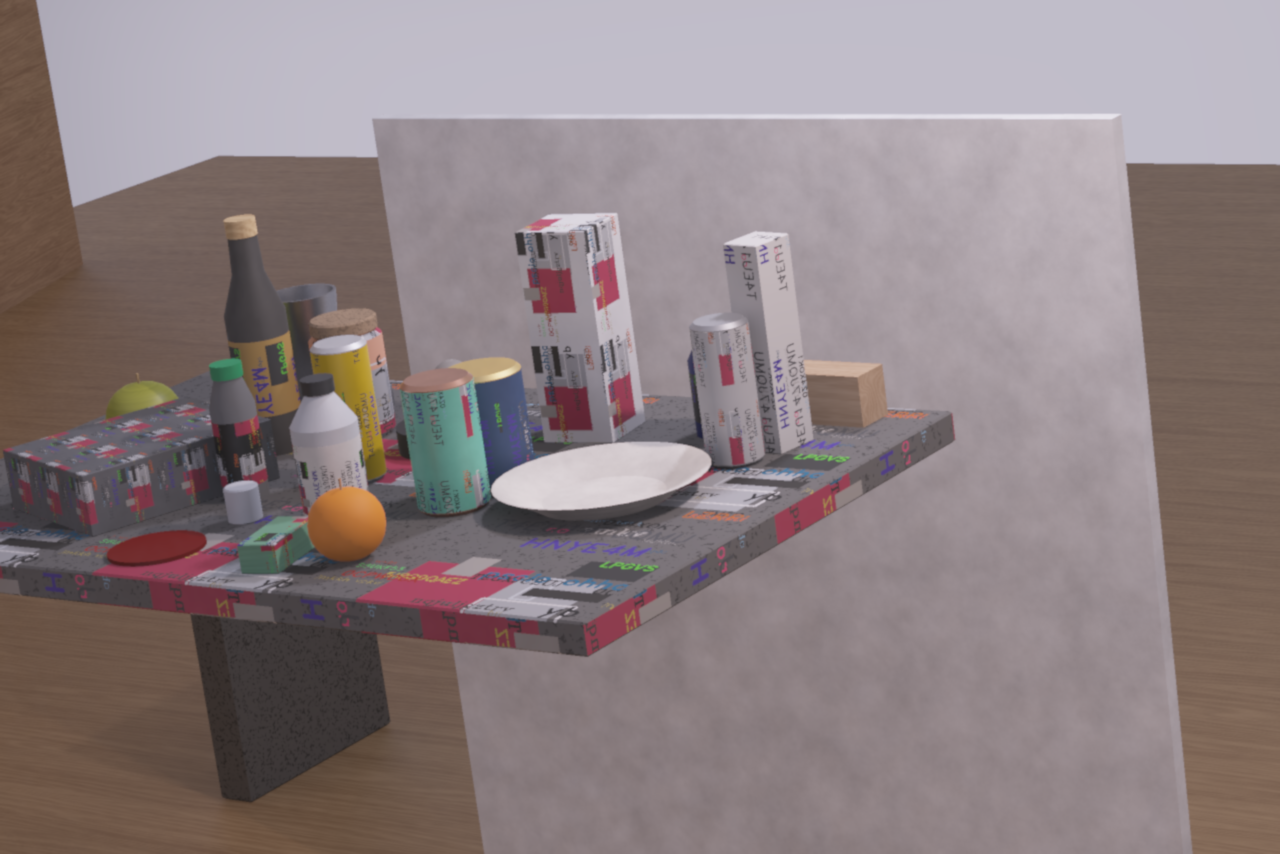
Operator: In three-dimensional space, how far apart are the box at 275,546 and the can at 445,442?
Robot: 0.19 m.
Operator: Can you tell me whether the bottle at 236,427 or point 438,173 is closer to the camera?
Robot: The bottle at 236,427.
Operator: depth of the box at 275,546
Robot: 3.08 m.
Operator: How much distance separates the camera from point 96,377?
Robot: 7.41 m.
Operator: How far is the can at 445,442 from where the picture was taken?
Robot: 3.16 m.
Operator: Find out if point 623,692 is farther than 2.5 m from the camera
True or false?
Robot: True.
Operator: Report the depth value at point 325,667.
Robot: 5.00 m.
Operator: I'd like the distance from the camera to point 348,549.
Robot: 3.07 m.
